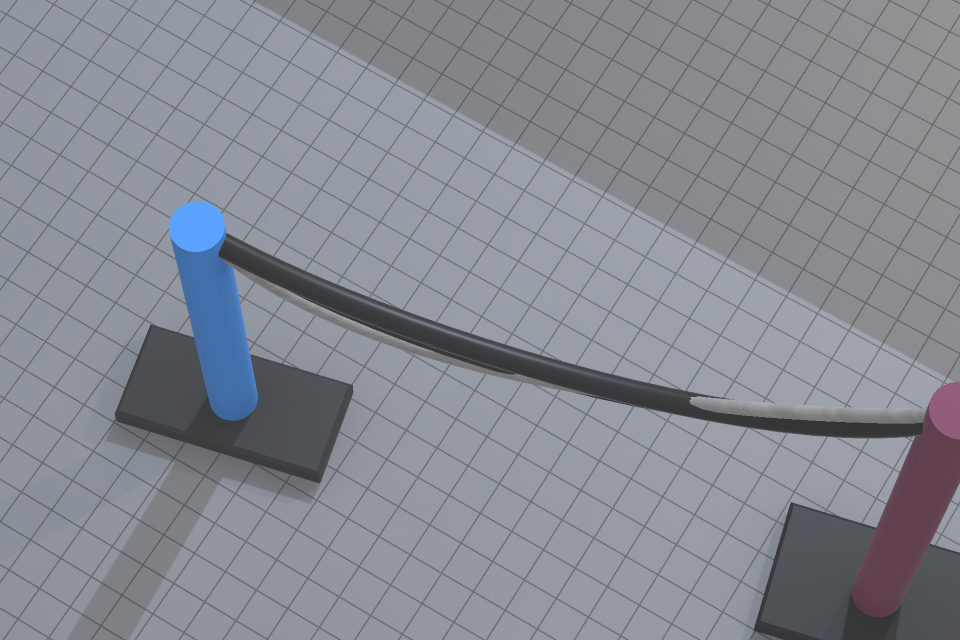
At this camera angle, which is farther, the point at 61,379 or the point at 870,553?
the point at 61,379

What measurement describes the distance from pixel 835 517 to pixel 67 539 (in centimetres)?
41.0

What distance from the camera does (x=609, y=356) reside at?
1.493 meters

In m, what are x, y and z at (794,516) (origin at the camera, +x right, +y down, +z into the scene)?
(0.167, 0.104, 1.441)

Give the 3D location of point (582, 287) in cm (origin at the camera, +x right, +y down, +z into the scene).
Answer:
(5.7, -1.8, 150.9)

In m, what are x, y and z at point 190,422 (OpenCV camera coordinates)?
(-0.156, 0.055, 1.460)

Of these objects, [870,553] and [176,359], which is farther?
[176,359]

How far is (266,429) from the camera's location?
1459 millimetres

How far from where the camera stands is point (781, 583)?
1.426 m

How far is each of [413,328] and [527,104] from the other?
301 mm

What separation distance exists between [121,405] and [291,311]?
11.0 cm

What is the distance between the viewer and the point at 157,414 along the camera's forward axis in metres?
1.462

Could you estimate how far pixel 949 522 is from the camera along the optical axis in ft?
4.775

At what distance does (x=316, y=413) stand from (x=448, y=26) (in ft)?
0.846

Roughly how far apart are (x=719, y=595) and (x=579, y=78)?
319 millimetres

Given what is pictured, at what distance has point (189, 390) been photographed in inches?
57.79

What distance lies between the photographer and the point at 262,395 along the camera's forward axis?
57.75 inches

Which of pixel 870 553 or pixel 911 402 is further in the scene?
pixel 911 402

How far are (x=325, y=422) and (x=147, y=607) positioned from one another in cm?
13.7

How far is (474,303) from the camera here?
1505 mm

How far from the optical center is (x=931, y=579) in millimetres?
1427
